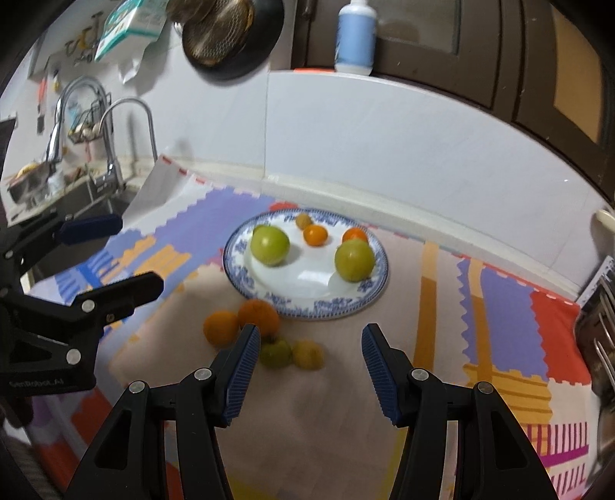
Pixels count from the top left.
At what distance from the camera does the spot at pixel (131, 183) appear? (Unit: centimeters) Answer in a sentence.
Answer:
The camera is separated from the spot at pixel (131, 183) by 52.4 cm.
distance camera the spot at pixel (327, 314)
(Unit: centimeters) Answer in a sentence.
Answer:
The distance between the lens and the spot at pixel (327, 314) is 24.0 cm.
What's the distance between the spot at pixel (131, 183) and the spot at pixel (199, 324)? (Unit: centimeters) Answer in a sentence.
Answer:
The segment joining the spot at pixel (131, 183) and the spot at pixel (199, 324) has a length of 59.3 cm.
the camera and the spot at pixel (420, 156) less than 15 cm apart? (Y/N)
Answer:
N
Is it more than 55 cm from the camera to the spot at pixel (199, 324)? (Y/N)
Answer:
N
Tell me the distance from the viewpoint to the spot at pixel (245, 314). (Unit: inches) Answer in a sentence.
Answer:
The range from the camera to the spot at pixel (245, 314) is 8.0 in.
